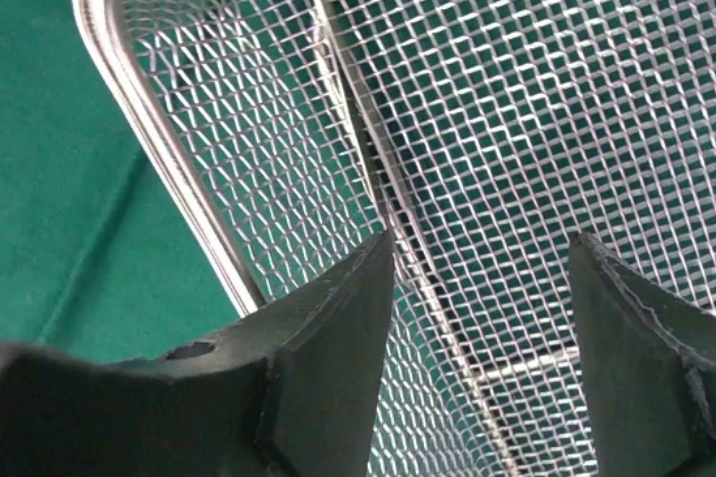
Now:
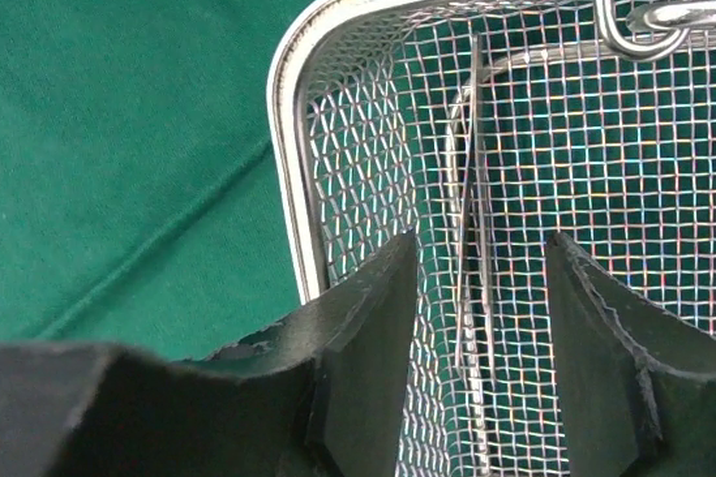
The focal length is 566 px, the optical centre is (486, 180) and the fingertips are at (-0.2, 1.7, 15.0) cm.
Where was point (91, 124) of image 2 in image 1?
out of view
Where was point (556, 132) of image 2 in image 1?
[413, 23]
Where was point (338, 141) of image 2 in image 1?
[189, 77]
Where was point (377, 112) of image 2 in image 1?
[232, 50]
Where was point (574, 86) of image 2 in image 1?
out of view
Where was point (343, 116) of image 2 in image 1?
[188, 54]
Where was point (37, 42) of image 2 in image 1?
out of view
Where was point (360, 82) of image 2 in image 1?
[200, 21]
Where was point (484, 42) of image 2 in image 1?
out of view
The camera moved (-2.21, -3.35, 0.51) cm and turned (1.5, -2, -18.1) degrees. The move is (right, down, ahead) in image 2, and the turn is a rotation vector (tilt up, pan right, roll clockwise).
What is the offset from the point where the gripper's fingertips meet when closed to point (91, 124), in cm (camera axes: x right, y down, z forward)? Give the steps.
In image 1: out of view, so can't triangulate
Depth: about 20.6 cm
Right of the camera = (x - centre x) * depth / focal length = (91 - 486) * 20.6 / 566 = -14.4 cm
Down from the camera = (y - centre y) * depth / focal length = (124 - 180) * 20.6 / 566 = -2.0 cm
From the fingertips = (right, down, depth) - fingertips = (-14.4, -2.0, 20.6) - (-0.2, 1.7, 15.0) = (-14.2, -3.7, 5.6) cm
Is that point where the fingertips would close? no
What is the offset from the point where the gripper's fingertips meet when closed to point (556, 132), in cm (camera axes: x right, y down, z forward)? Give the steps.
In image 1: (413, 23)
Lens distortion: small
Without the rotation = (413, 23) rotated by (-1.5, 2, 18.1) degrees = (483, 27)
Shift in y = 27 - 132 = -105 px
Pixels from centre = 27 - 180 = -153 px
Depth = (focal length * move down - pixels from centre * move ahead) / shift = (566 * (-3.35) - (-153) * 0.51) / (-105) = (-1896.1 - (-78.03)) / (-105) = -1818.07 / (-105) = 17.3 cm
Right of the camera = (x - centre x) * depth / focal length = (556 - 486) * 17.3 / 566 = 2.1 cm
Down from the camera = (y - centre y) * depth / focal length = (132 - 180) * 17.3 / 566 = -1.5 cm
From the fingertips = (right, down, depth) - fingertips = (2.1, -1.5, 17.3) - (-0.2, 1.7, 15.0) = (2.3, -3.2, 2.3) cm
Is that point where the fingertips would close? no
